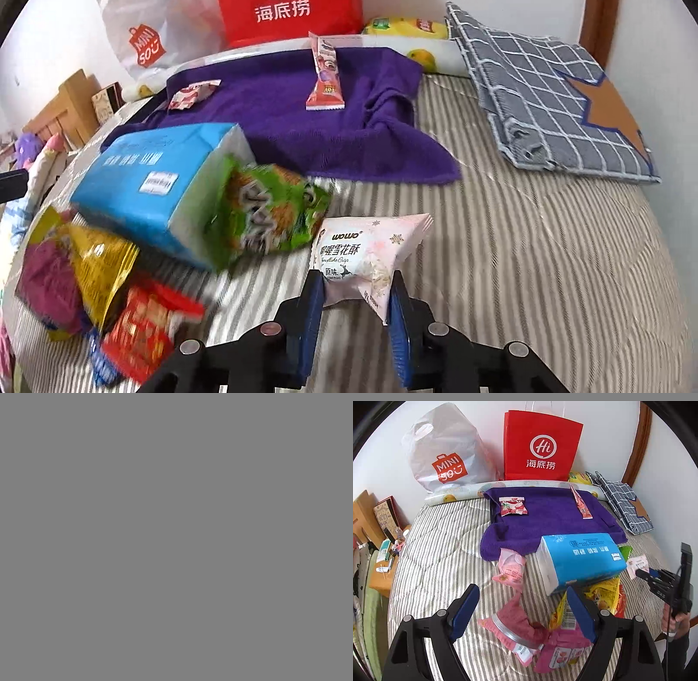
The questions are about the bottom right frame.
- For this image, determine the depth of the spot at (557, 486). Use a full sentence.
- The z-distance from the camera to the spot at (557, 486) is 371 mm.
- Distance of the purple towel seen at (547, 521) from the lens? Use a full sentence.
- The z-distance from the camera to the purple towel seen at (547, 521) is 310 mm.
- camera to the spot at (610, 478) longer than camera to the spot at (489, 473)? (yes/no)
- Yes
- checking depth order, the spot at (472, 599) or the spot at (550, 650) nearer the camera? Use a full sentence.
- Of the spot at (472, 599) and the spot at (550, 650), nearest the camera position is the spot at (472, 599).
